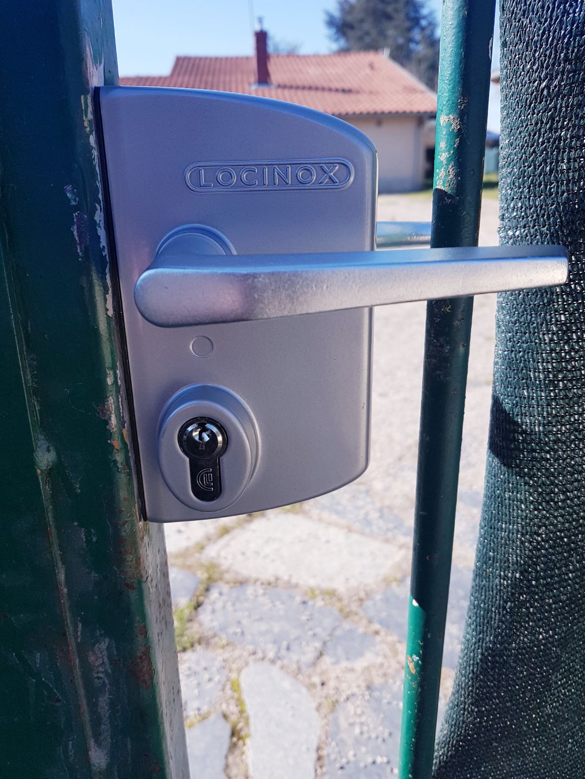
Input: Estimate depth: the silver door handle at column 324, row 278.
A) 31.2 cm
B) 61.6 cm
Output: A
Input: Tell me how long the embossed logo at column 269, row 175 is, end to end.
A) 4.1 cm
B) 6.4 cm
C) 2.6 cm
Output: B
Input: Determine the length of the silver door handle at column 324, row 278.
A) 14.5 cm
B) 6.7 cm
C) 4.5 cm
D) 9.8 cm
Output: A
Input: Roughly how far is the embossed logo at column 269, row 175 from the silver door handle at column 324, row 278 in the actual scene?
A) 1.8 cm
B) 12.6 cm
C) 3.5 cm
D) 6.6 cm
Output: D
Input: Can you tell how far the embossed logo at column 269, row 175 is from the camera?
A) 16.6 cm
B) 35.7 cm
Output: B
